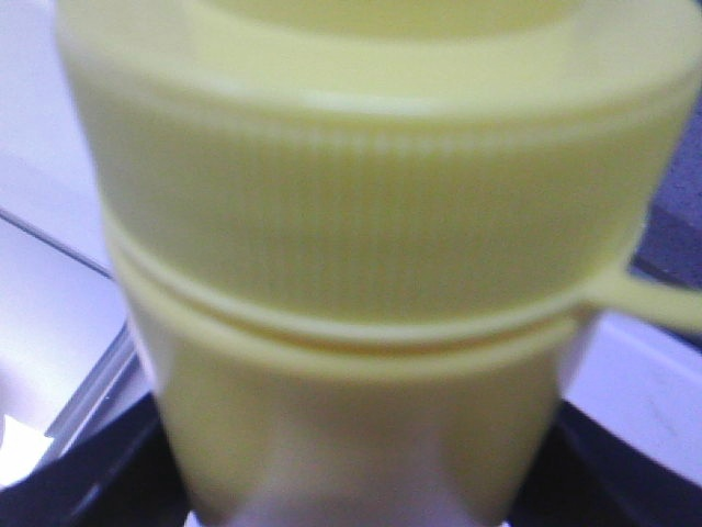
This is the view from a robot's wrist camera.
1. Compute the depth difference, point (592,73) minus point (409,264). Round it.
Point (592,73) is 0.09m farther back.
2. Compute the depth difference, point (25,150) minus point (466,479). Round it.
Point (25,150) is 0.21m farther back.
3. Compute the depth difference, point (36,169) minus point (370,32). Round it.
Point (36,169) is 0.15m farther back.
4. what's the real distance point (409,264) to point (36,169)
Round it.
About 0.28m.
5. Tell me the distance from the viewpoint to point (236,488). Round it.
The depth is 0.07m.
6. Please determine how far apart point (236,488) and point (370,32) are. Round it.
Just about 0.11m.
